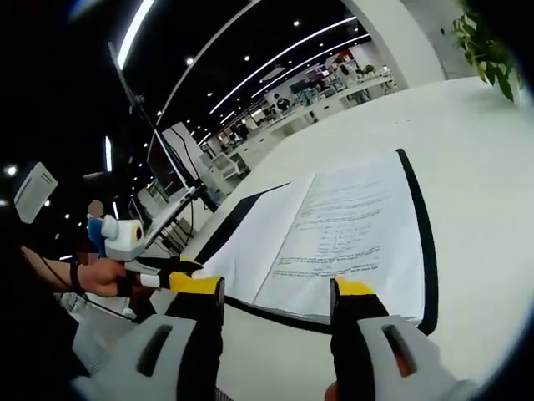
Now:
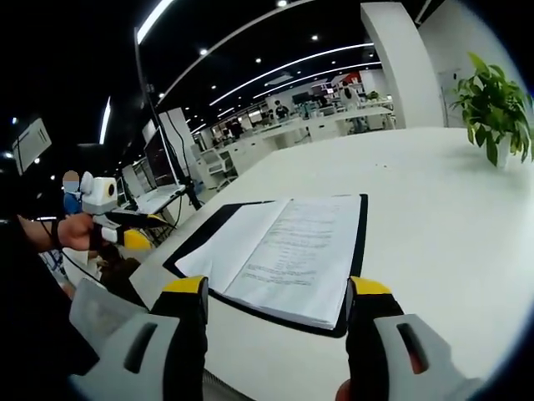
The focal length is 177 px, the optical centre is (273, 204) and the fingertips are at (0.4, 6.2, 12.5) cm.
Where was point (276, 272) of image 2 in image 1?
[320, 261]
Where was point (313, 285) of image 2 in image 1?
[381, 267]
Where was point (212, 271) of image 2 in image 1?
[236, 277]
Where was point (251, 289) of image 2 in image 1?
[290, 291]
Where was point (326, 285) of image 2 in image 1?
[399, 263]
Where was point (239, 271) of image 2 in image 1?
[269, 270]
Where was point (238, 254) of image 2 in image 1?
[265, 248]
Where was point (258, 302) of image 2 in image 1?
[302, 308]
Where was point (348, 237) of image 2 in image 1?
[404, 195]
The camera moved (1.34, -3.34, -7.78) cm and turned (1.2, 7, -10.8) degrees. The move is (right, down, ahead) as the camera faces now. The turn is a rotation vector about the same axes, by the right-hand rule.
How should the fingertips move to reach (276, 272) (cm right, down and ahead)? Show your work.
Match in image 1: (320, 261)
Lens distortion: too large to triangulate
Depth by eye ≈ 26.7 cm
Right of the camera ≈ 0.4 cm
Down from the camera ≈ 10.8 cm
From the fingertips = (right, down, depth) − fingertips = (0.4, 10.8, 26.7) − (0.4, 6.2, 12.5) = (0.0, 4.6, 14.2) cm
Is that point where the fingertips would close? no
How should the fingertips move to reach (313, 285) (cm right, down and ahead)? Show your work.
Match in image 1: (381, 267)
Lens distortion: too large to triangulate
Depth by eye ≈ 21.8 cm
Right of the camera ≈ 5.4 cm
Down from the camera ≈ 11.0 cm
From the fingertips = (right, down, depth) − fingertips = (5.4, 11.0, 21.8) − (0.4, 6.2, 12.5) = (5.0, 4.8, 9.3) cm
Is that point where the fingertips would close? no
